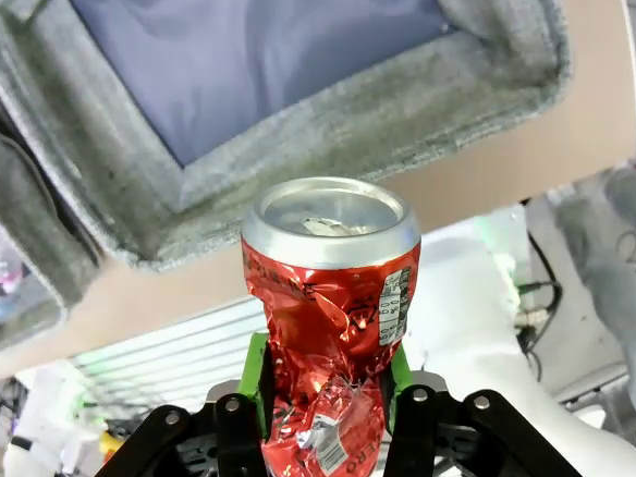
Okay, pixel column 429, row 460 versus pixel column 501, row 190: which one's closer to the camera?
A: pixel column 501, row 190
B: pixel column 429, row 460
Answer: B
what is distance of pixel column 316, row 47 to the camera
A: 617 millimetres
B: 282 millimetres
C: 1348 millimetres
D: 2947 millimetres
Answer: B
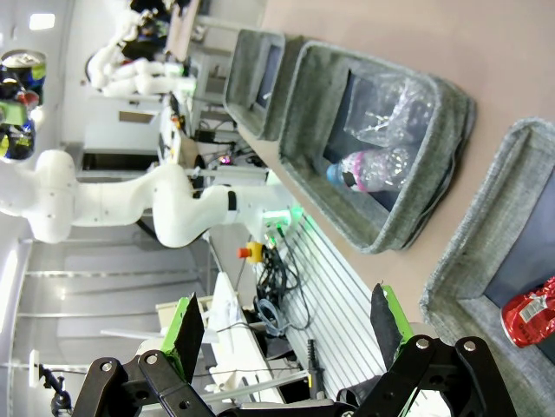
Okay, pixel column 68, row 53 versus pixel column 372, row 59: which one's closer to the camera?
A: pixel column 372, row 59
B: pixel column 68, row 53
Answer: A
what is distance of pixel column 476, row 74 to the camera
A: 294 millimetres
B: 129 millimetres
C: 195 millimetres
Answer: A
